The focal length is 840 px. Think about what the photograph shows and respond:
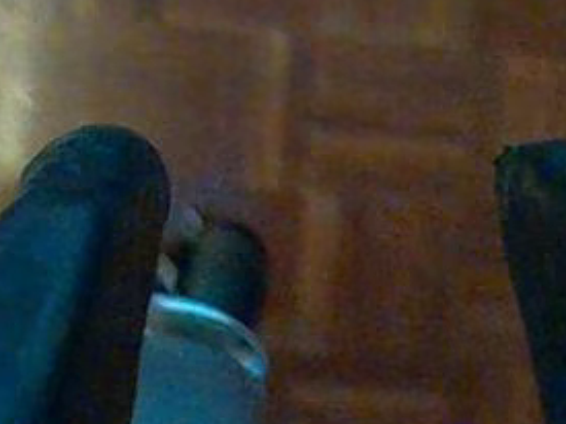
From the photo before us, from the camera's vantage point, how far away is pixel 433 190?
2.262 ft

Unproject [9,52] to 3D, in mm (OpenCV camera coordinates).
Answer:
(-222, -129, 666)

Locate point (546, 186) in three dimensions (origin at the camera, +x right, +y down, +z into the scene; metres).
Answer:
(0.028, -0.003, 0.089)

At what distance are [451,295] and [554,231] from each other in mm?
619

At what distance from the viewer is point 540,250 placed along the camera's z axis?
92 millimetres

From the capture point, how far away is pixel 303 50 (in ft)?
2.213

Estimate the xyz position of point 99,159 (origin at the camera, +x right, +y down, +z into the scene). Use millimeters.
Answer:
(-19, -5, 86)

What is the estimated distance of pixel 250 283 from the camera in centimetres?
62.7

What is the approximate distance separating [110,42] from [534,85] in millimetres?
356

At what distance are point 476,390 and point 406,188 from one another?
0.174m

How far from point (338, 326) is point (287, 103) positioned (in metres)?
0.186

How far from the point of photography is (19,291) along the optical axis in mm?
64

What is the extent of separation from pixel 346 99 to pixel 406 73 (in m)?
0.056

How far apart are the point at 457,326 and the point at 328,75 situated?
23.3cm

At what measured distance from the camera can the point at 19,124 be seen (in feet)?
2.209

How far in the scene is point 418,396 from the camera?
693 millimetres

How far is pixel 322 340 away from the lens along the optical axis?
27.20 inches

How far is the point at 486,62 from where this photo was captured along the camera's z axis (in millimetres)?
686
